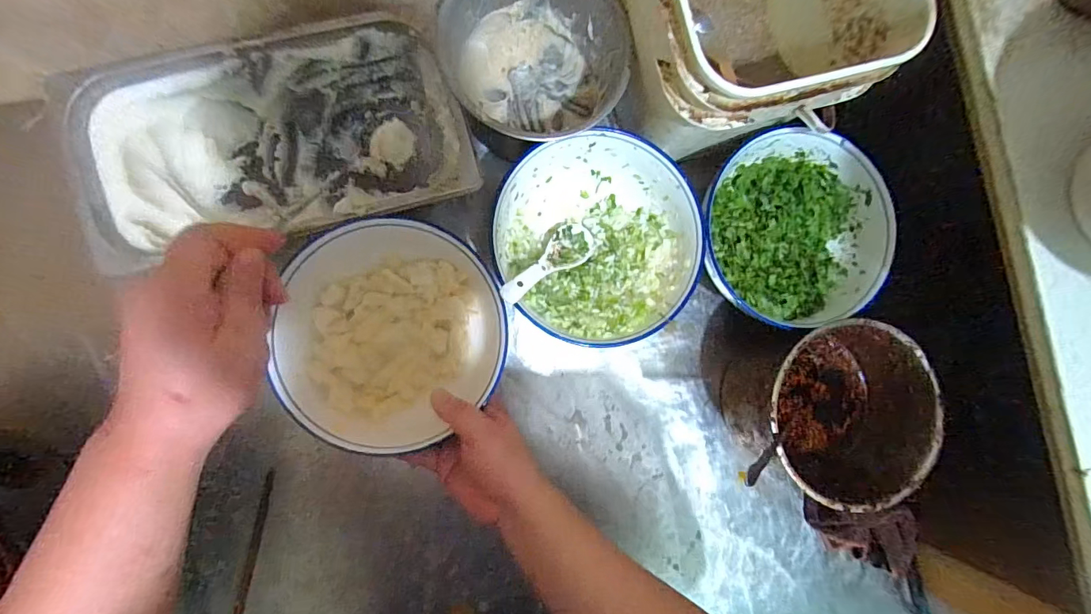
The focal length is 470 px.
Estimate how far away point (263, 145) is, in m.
0.399
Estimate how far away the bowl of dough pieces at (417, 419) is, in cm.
43.3
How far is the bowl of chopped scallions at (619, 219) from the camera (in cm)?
48.3
